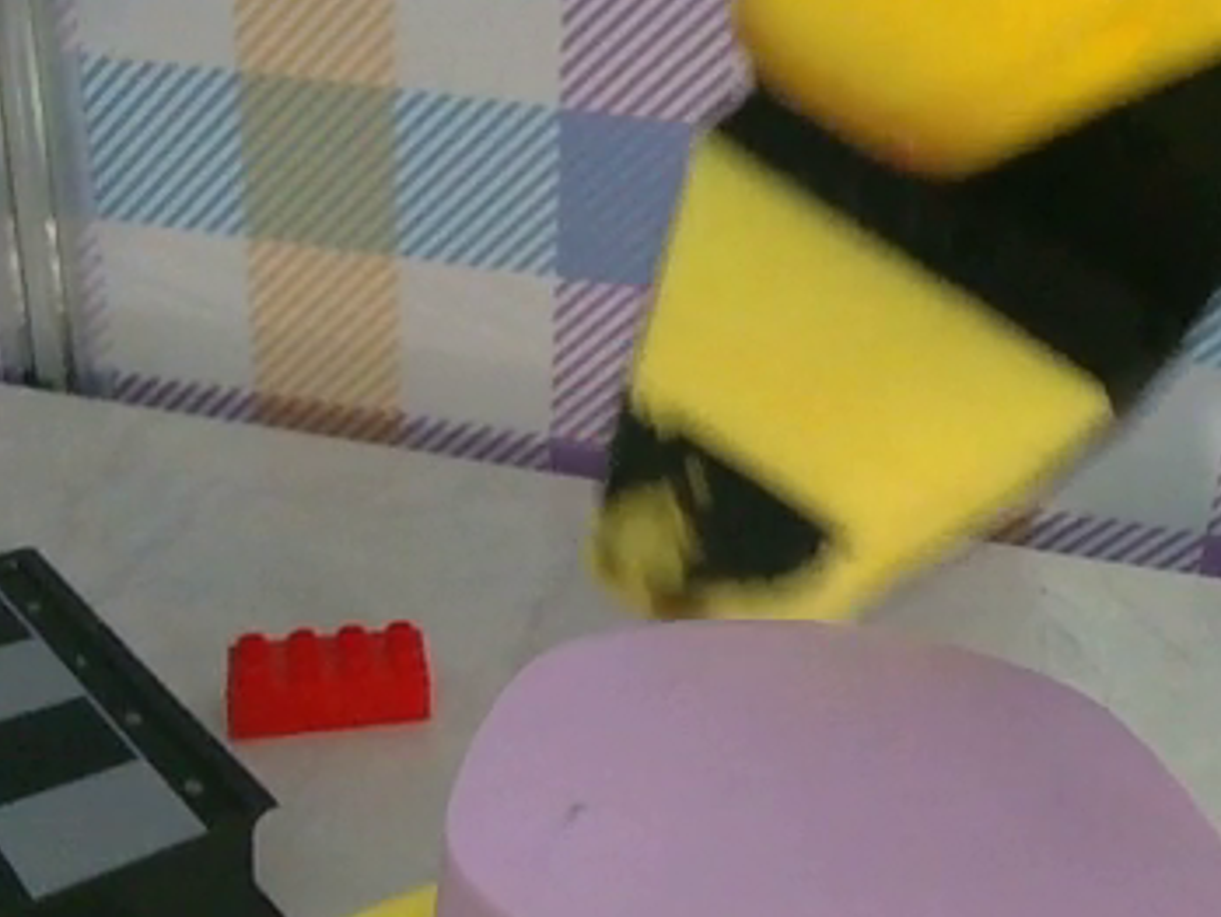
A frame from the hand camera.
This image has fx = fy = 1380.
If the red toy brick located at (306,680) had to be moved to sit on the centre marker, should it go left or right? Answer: right
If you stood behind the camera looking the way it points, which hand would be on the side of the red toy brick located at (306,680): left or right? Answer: left
